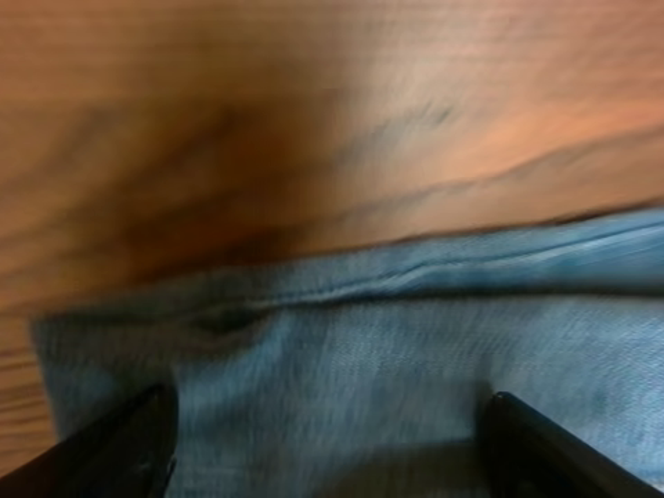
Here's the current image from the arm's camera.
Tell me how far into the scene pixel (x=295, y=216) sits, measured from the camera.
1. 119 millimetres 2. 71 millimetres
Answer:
1
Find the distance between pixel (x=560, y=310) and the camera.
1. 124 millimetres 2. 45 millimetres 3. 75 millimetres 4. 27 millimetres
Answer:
1
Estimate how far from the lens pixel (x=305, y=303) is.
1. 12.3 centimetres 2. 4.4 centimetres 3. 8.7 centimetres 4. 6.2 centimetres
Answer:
1
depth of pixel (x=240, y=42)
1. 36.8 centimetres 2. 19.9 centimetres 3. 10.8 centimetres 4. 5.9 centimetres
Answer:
3
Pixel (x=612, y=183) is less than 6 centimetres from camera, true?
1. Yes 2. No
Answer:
2
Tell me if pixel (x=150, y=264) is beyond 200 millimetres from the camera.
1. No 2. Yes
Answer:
1
